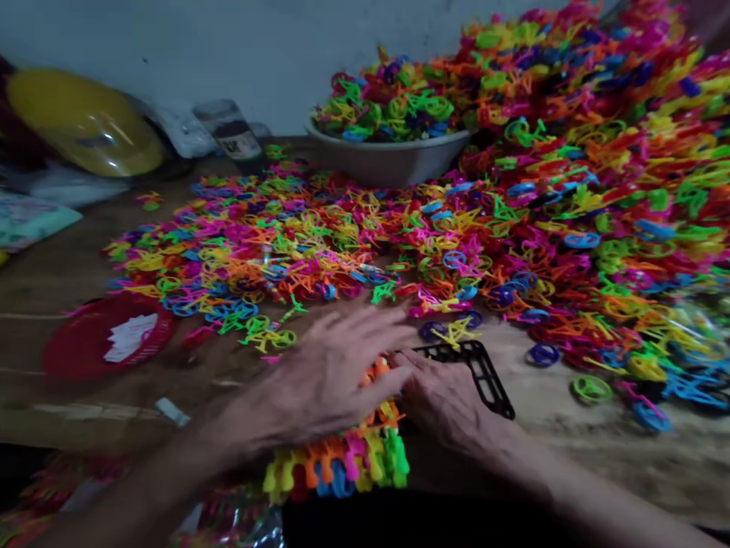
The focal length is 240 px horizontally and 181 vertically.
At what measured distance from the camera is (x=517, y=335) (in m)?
0.296

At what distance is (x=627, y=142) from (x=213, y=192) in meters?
0.689

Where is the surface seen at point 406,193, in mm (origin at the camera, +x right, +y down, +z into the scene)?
(85, -212, 466)

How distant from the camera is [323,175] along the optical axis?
0.521 meters

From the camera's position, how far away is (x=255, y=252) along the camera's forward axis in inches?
14.33

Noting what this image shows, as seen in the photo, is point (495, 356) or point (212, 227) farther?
point (212, 227)

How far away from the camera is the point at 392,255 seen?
15.57 inches

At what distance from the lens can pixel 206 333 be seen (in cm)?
35.3

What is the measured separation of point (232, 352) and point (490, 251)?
1.318 feet

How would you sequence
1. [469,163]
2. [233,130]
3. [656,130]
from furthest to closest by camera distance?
[233,130]
[469,163]
[656,130]

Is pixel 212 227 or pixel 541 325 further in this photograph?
pixel 212 227

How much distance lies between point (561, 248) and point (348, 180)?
42.8 cm

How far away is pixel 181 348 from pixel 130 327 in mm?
95

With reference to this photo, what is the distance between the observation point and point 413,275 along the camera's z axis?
1.164ft

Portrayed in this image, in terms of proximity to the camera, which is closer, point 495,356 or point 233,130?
point 495,356

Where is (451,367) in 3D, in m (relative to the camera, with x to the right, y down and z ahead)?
(0.085, 0.120, 0.227)

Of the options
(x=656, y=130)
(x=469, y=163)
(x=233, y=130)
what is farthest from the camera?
(x=233, y=130)

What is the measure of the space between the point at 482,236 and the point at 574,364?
0.227 m

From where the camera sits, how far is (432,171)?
444mm

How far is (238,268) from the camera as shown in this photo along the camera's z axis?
35.2 centimetres

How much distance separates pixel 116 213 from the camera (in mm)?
597

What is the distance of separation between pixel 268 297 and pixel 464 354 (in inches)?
11.48

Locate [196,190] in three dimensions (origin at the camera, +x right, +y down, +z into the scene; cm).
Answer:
(-37.8, -25.3, 56.6)
